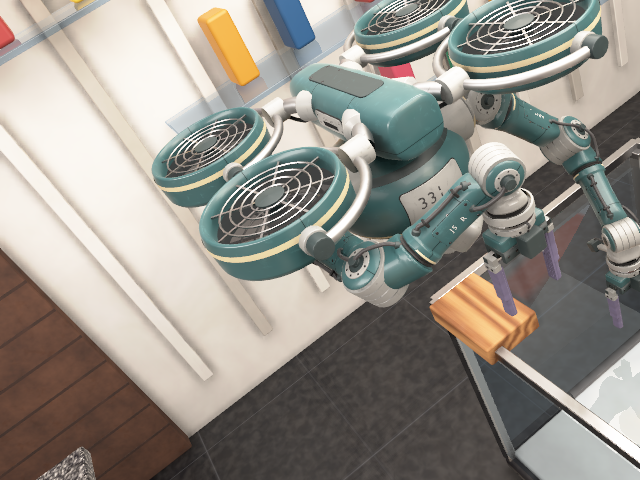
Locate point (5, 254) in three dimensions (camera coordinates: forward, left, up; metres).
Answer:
(2.139, 1.149, -0.053)

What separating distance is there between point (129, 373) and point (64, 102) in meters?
1.193

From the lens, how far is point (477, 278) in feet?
5.156

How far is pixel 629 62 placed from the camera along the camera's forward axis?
3.286 metres

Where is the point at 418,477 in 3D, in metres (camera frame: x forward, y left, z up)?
(2.220, -0.373, -0.900)

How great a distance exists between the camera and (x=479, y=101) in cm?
106.9

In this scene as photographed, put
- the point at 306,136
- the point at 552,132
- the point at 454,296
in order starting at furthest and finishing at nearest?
the point at 306,136 → the point at 454,296 → the point at 552,132

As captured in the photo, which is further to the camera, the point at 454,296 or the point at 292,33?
the point at 292,33

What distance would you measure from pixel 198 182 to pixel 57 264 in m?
1.461

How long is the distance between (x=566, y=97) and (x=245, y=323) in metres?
2.085

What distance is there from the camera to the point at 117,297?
241.5cm

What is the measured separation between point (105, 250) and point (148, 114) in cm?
55.3

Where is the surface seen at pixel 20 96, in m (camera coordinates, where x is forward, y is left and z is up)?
(1.980, 1.012, 0.485)

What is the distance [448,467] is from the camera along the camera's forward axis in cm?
220.0

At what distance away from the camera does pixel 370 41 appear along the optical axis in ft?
3.864

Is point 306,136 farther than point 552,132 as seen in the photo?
Yes

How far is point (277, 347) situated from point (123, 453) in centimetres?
84.2

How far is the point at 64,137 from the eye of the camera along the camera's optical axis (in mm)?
2091

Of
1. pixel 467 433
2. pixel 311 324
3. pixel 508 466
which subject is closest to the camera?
pixel 508 466

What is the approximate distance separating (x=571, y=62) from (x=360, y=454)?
193.1cm

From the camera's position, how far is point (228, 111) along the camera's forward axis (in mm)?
1196

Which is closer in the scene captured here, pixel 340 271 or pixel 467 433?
pixel 340 271

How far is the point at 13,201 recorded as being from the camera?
82.45 inches
